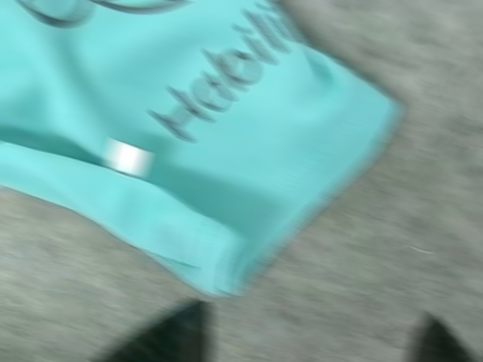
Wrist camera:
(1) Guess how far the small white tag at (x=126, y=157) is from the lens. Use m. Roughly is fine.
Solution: 0.20 m
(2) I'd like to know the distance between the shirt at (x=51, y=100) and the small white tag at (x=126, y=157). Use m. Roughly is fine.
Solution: 0.04 m
